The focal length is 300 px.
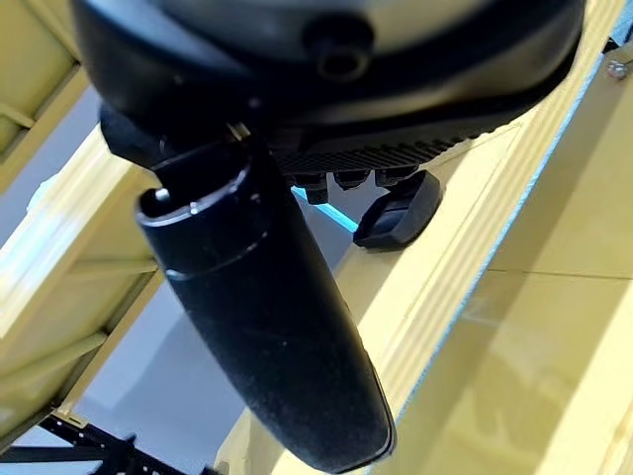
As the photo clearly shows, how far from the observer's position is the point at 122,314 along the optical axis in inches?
27.82

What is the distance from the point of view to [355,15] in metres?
0.05

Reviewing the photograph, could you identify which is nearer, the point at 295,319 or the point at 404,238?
the point at 295,319

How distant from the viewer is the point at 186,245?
60 mm

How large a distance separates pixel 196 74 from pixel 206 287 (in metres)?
0.04

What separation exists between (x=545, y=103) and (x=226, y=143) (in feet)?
1.57

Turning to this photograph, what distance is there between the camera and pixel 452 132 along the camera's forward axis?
0.06 meters

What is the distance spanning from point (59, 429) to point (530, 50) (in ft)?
3.24

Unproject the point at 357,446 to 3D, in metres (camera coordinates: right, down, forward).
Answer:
(0.012, 0.056, 0.083)

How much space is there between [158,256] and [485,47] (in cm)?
7.2

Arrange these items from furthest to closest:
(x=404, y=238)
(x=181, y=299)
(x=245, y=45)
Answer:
(x=404, y=238), (x=181, y=299), (x=245, y=45)

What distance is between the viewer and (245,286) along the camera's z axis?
63mm

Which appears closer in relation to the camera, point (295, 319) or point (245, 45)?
point (245, 45)

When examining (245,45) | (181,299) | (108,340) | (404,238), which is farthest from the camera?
(108,340)

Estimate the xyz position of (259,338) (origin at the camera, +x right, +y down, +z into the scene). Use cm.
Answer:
(-1.3, 2.1, 6.8)

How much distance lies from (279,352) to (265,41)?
6.1 centimetres

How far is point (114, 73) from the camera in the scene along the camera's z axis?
52mm

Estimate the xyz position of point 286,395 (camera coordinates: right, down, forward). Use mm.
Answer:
(-7, 37, 74)

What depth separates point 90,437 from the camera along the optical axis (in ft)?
2.30

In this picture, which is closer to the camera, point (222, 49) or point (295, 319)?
point (222, 49)

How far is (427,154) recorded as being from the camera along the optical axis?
0.241 feet

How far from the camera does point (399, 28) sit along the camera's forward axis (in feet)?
0.15

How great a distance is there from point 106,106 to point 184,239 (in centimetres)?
3.0
